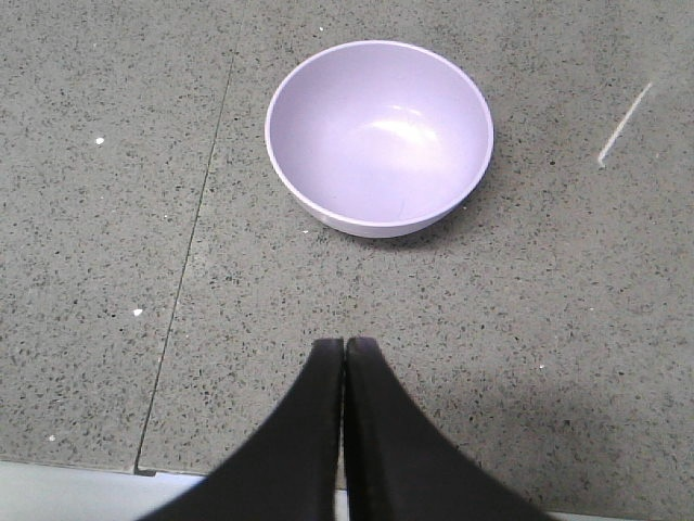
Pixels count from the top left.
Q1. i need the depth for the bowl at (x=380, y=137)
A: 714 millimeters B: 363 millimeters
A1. B

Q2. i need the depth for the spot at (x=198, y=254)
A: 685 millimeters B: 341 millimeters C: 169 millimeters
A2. B

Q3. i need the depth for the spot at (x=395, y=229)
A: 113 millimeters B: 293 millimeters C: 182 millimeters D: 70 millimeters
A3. B

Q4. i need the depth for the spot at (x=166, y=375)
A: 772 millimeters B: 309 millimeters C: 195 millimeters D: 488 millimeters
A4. B

